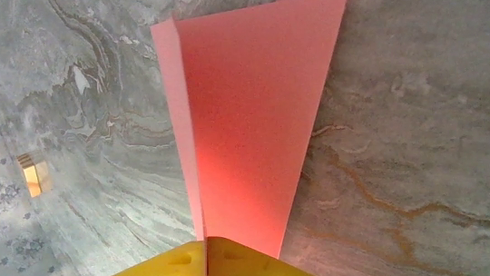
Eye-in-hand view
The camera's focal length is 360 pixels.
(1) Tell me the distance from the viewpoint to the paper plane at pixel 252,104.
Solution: About 9.8cm
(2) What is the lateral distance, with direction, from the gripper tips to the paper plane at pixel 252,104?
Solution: Right: 1.3cm
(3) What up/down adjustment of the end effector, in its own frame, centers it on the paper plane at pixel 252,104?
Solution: Up: 3.4cm
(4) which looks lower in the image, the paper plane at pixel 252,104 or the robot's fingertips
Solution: The robot's fingertips
